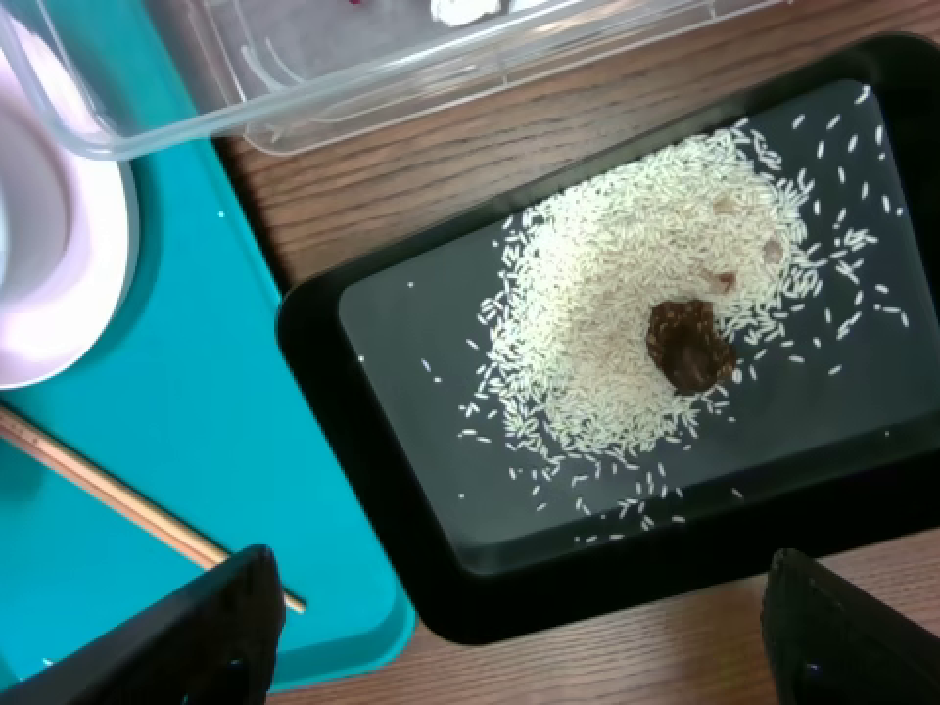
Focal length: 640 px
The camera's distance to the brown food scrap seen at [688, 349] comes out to 28.2 centimetres.
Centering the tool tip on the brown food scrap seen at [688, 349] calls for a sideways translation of 7.4 centimetres to the right.
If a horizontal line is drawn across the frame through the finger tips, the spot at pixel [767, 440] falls above it.
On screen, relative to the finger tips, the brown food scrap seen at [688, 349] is higher.
